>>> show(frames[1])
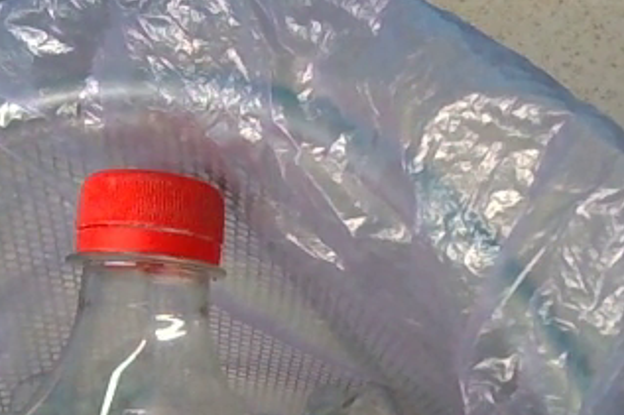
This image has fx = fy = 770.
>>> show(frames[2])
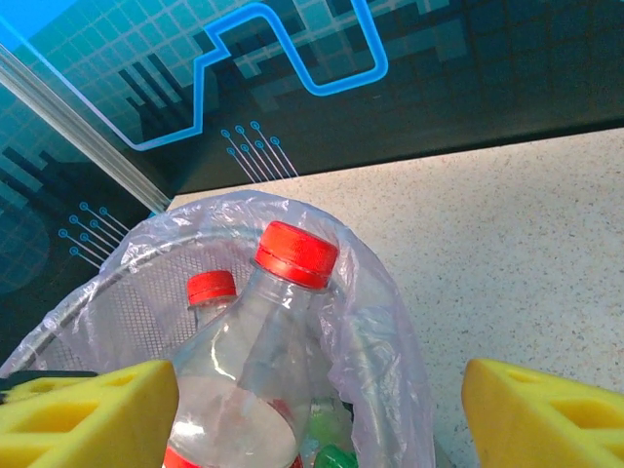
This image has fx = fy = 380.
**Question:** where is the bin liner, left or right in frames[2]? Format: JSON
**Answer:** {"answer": "left"}

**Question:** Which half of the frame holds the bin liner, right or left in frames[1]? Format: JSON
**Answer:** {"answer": "right"}

